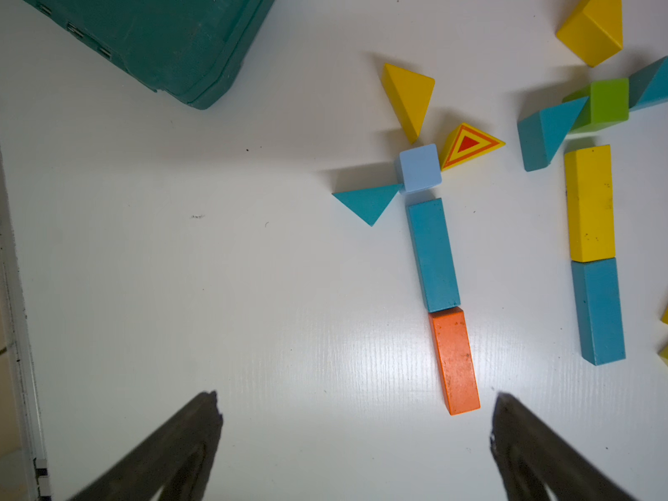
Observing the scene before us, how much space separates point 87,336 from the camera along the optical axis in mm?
280

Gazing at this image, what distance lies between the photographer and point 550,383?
10.00 inches

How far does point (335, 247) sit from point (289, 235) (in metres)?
0.04

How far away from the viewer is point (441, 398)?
26.3cm

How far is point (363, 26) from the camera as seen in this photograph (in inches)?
9.23

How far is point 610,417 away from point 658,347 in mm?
78

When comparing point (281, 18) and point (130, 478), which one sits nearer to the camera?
point (130, 478)

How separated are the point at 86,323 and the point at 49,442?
0.397 feet

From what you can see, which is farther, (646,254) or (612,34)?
(646,254)

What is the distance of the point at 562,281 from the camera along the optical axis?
0.799 ft

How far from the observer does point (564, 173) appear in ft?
0.77

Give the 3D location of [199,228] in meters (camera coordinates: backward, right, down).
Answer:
(-0.262, -0.120, -0.018)

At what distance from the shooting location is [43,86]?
0.26m

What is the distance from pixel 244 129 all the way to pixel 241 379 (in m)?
0.21

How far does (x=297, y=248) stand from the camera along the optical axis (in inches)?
10.15

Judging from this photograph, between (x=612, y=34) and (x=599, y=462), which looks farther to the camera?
(x=599, y=462)

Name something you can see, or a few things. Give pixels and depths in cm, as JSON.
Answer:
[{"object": "white table", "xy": [325, 339], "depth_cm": 26.5}]

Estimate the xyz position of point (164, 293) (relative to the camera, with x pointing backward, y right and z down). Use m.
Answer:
(-0.271, -0.155, 0.037)
